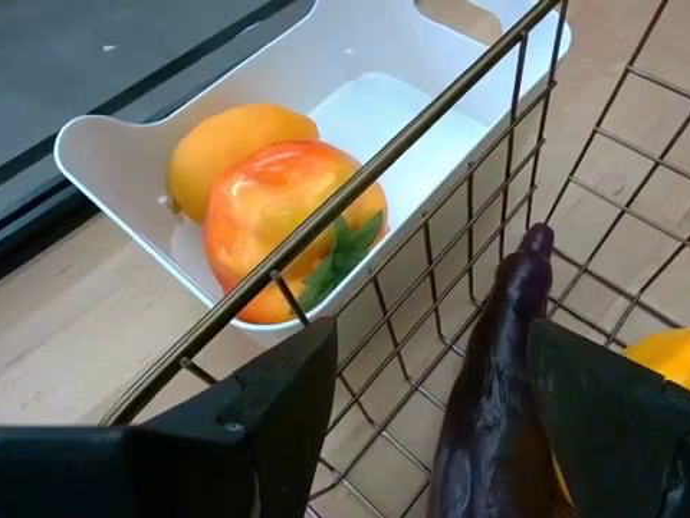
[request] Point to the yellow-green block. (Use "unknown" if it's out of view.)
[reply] unknown
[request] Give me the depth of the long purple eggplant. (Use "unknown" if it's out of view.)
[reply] 154 millimeters.
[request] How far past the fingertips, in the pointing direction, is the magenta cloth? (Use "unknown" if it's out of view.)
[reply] unknown
